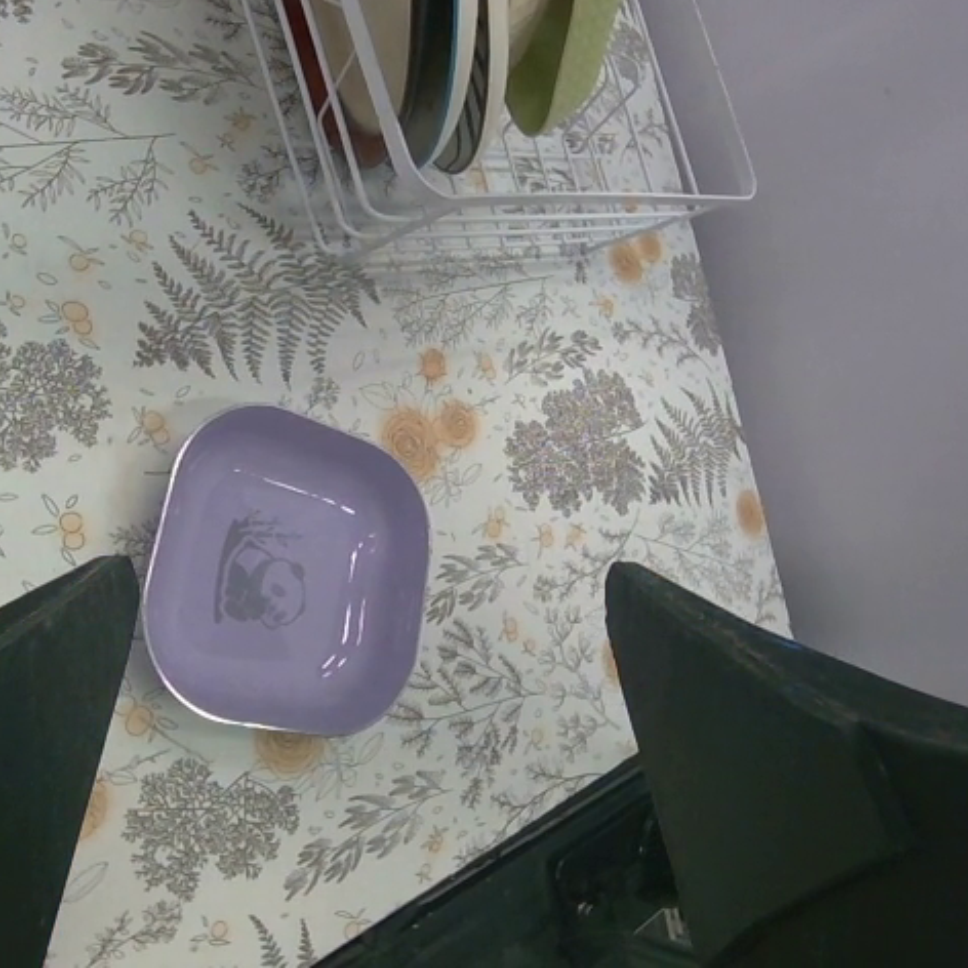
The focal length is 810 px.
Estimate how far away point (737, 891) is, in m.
0.097
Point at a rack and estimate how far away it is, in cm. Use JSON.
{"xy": [653, 152], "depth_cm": 67.6}
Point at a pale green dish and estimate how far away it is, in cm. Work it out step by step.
Position in the image: (552, 81)
Opposite edges: (533, 37), (599, 71)
Apparent size = √((599 - 533)² + (71 - 37)²) = 74 px
Real size ≈ 3.6 cm
Distance = focal length × real size / apparent size = 810 × 3.6 / 74 = 39.4 cm
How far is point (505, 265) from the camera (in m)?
0.542
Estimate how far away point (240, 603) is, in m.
0.388
